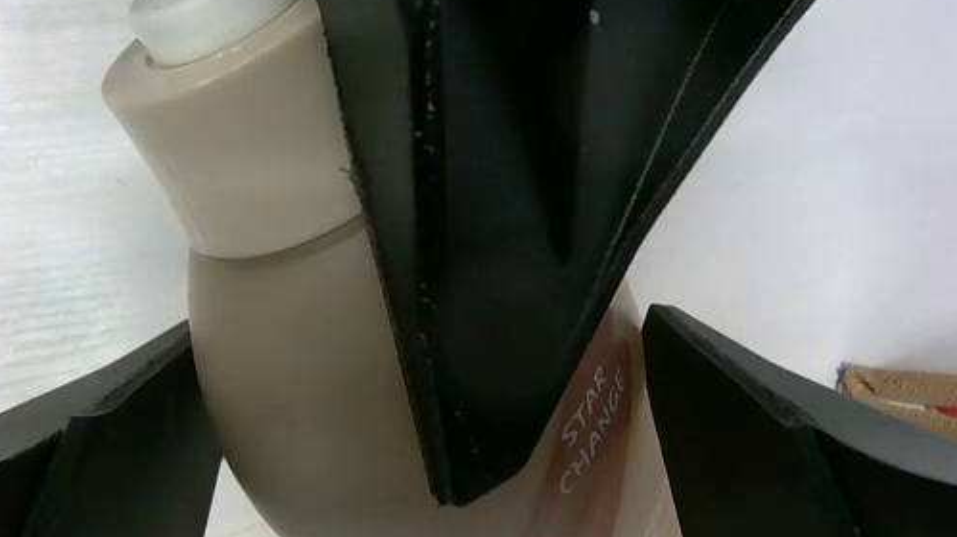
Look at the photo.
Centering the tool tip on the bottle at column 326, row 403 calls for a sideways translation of 1.4 cm to the left.
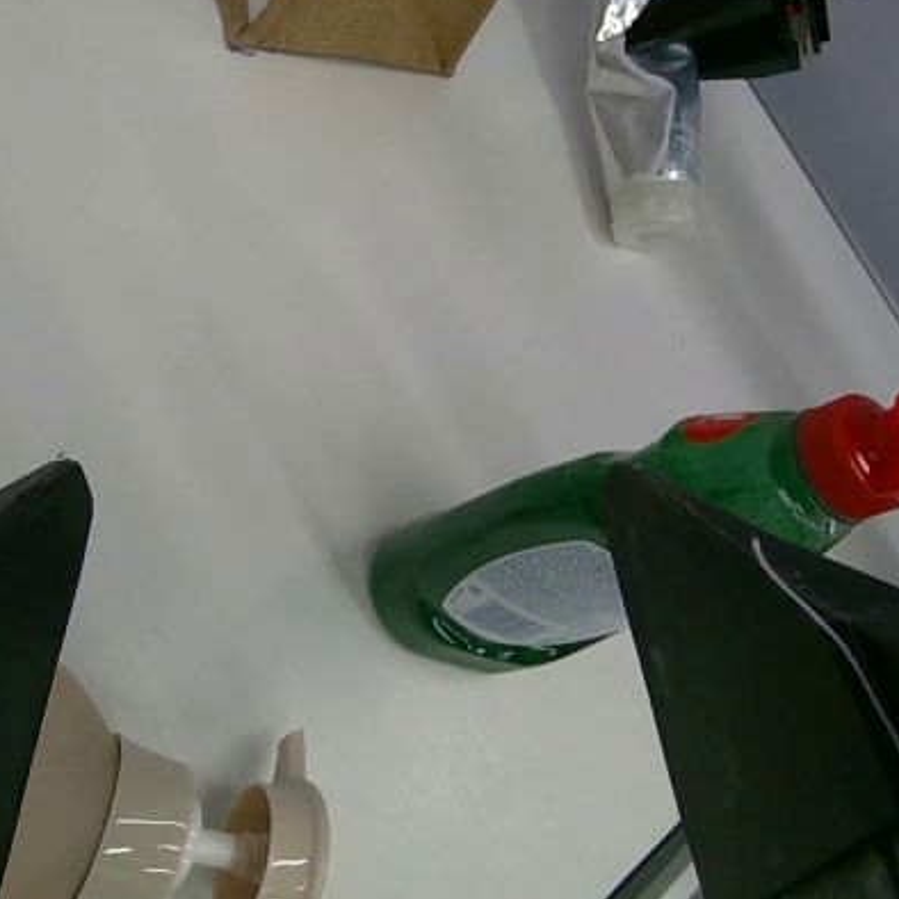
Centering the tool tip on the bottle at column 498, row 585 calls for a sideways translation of 4.6 cm to the right.
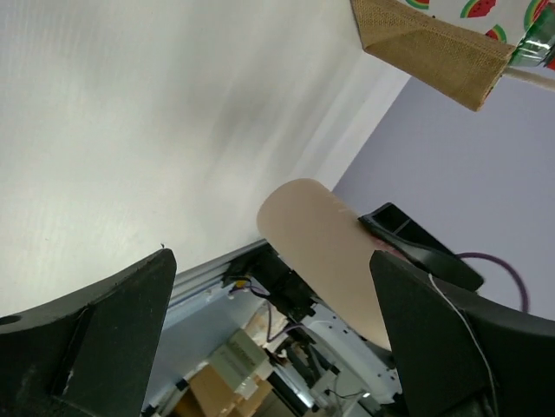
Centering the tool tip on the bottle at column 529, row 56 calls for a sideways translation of 23.8 cm to the right.
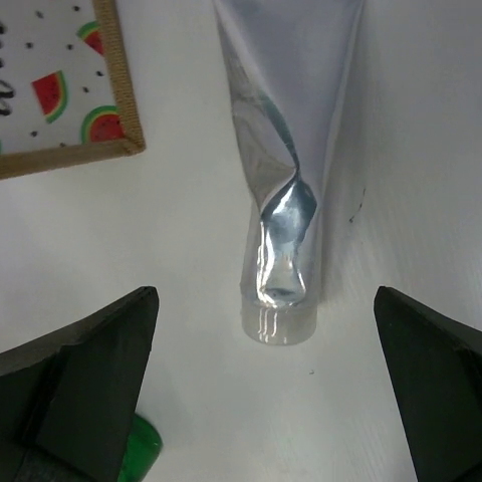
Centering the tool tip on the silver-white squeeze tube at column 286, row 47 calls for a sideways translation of 1.1 cm to the right.
